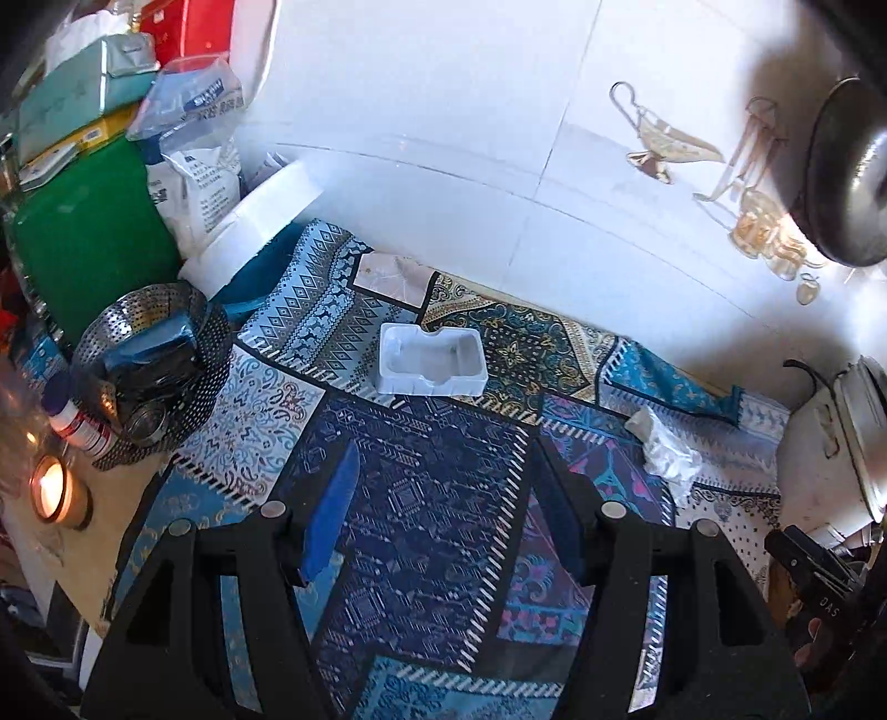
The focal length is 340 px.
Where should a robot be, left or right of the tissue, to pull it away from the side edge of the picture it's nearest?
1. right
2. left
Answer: 2
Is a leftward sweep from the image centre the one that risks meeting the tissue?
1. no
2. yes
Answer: 1
